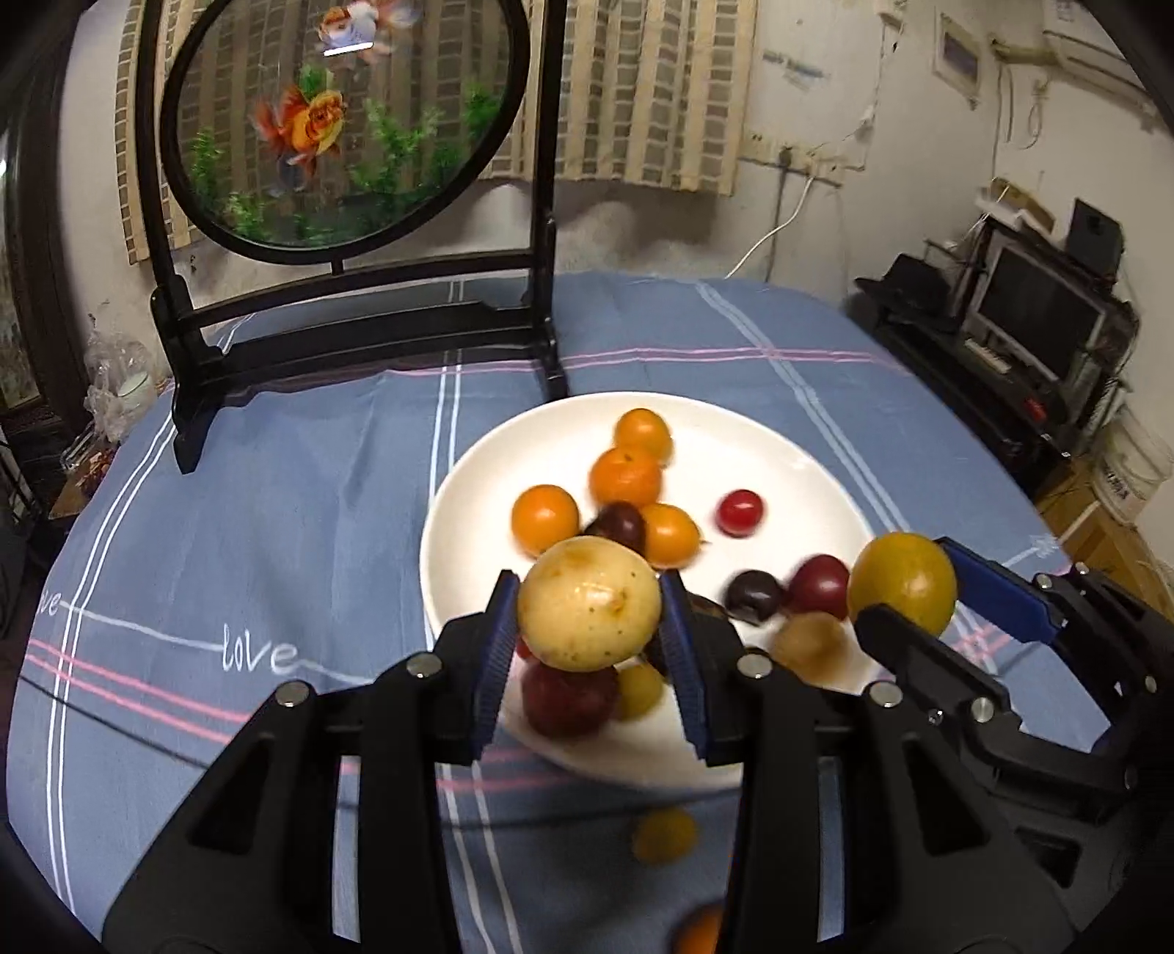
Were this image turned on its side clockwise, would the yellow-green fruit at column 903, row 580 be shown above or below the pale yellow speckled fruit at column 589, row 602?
below

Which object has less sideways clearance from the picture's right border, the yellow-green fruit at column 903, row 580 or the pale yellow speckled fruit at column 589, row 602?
the yellow-green fruit

